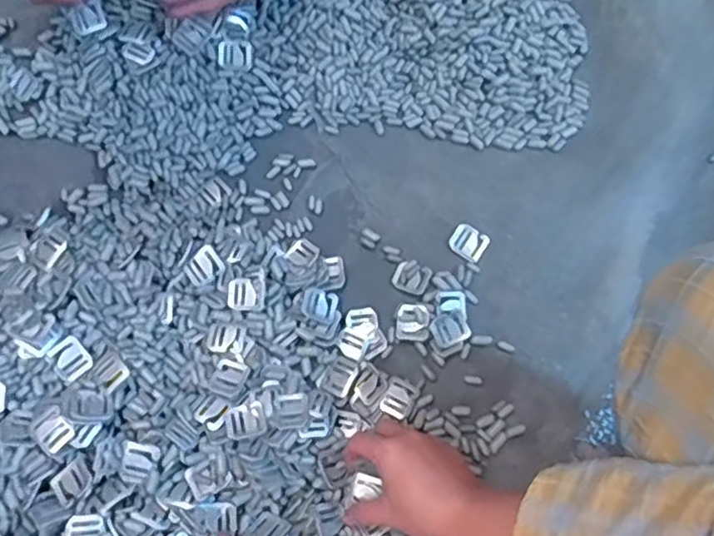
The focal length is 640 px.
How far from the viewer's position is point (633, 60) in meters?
0.710

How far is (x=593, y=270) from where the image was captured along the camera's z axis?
24.70 inches

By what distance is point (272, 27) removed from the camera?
2.273 feet

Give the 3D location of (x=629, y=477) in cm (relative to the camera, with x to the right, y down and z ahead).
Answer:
(15.8, 12.2, 37.0)

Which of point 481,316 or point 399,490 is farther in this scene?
point 481,316

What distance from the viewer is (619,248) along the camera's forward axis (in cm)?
62.9

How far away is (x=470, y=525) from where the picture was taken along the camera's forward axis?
442 mm

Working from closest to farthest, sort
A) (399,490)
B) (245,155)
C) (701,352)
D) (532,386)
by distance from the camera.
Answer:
1. (701,352)
2. (399,490)
3. (532,386)
4. (245,155)

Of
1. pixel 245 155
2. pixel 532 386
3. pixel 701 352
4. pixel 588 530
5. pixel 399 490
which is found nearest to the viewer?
pixel 701 352

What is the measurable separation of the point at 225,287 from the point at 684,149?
509mm

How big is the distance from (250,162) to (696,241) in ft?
1.505

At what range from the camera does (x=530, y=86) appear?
68.7 centimetres

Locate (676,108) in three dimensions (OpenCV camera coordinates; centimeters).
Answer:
(35.2, -17.5, 70.0)

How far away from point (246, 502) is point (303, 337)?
0.508 feet

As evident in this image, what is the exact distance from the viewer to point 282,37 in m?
0.691

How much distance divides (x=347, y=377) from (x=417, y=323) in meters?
0.086

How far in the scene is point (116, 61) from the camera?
2.198ft

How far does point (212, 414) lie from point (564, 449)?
0.319 metres

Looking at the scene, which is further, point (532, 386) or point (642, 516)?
point (532, 386)

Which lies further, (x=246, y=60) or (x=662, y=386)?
(x=246, y=60)

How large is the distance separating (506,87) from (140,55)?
388mm

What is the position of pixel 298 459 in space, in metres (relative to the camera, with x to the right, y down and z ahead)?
(-0.052, 0.169, 0.562)

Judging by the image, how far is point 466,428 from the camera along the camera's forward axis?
1.928ft
